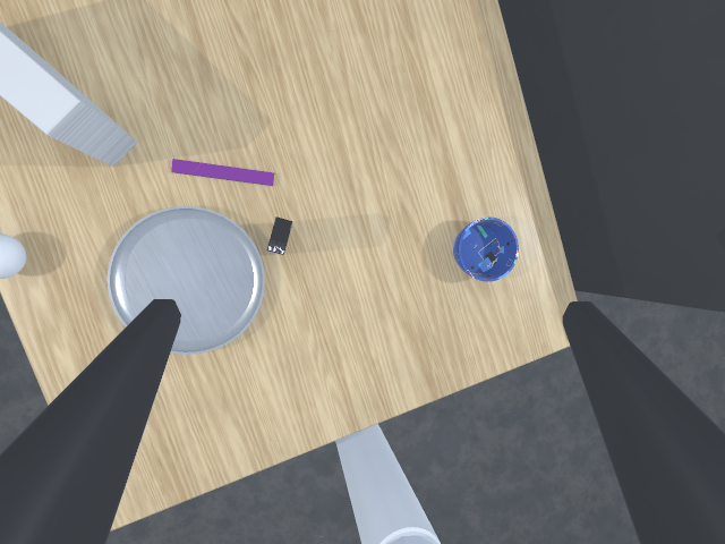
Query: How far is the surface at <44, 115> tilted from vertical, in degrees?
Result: 90 degrees.
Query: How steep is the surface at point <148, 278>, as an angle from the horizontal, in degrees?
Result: 0 degrees.
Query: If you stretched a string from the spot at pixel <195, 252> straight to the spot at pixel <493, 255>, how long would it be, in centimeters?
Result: 33.5 centimetres.
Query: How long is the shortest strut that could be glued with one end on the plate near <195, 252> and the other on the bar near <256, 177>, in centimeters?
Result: 3.4 centimetres.
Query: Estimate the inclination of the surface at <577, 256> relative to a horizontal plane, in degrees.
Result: 90 degrees.
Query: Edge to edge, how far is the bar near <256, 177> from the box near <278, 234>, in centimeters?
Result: 3.9 centimetres.
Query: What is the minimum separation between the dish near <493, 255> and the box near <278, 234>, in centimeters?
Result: 18.1 centimetres.
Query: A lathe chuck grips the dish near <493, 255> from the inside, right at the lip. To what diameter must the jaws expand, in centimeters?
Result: 6.7 centimetres.
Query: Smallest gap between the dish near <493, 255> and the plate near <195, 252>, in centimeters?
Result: 21.1 centimetres.
